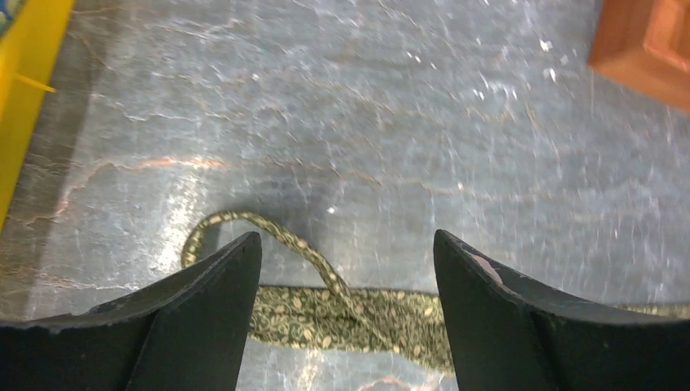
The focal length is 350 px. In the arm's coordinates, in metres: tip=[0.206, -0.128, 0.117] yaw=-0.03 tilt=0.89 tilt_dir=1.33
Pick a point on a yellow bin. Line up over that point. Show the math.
Yellow bin: pixel (20, 89)
Going straight down, the gripper lands at: (309, 219)
Gap right in the picture ≈ -0.155 m
Gap up in the picture ≈ 0.075 m
Picture right, in the arm's axes = (cos(yaw), sin(yaw)) = (cos(-0.03), sin(-0.03)) = (1.000, -0.030)
Picture up, in the arm's axes = (-sin(yaw), cos(yaw)) = (0.030, 1.000)
Move = gap right · picture right + gap up · picture up = -0.155 · (1.000, -0.030) + 0.075 · (0.030, 1.000) = (-0.153, 0.080) m
Target = tip + move = (0.206, -0.128) + (-0.153, 0.080) = (0.053, -0.048) m
Length of the move = √((-0.153)² + 0.080²) = 0.173 m
Lined up already (within 0.02 m)? 0.173 ≥ 0.02, so no
